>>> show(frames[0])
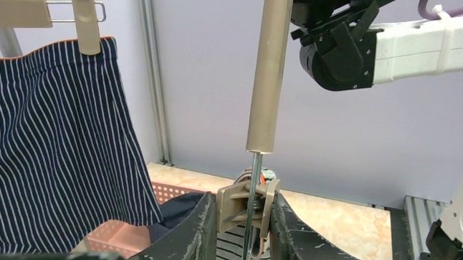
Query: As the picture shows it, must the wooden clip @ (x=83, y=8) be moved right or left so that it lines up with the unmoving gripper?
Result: right
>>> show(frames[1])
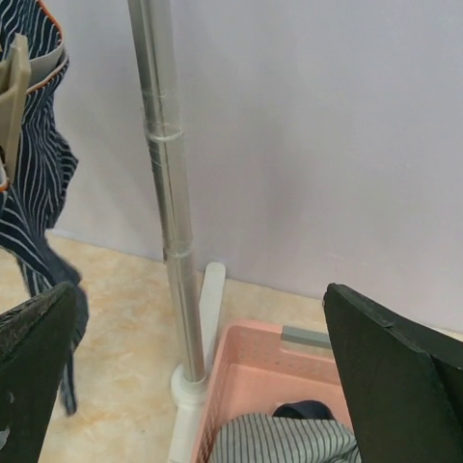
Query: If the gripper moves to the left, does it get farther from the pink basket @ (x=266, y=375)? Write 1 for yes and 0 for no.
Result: 1
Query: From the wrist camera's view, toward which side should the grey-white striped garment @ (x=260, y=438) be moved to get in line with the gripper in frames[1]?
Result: left
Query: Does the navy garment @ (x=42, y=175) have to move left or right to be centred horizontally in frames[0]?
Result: right
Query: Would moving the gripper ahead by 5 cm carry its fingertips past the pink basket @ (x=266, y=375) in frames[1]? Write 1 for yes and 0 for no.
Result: 0
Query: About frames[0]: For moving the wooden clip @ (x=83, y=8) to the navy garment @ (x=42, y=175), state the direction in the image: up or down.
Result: down
